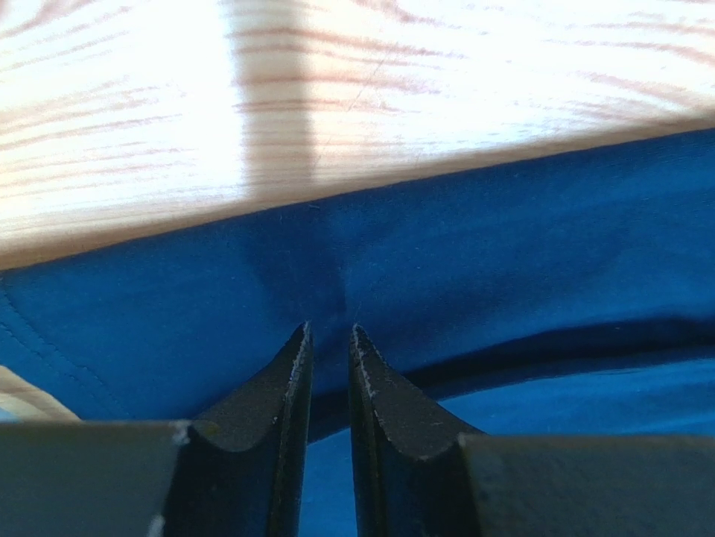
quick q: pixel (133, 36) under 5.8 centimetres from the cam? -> no
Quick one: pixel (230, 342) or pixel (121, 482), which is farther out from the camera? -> pixel (230, 342)
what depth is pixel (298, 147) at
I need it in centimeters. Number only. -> 12.7
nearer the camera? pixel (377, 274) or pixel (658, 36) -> pixel (658, 36)
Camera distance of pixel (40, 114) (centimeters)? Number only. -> 11.7
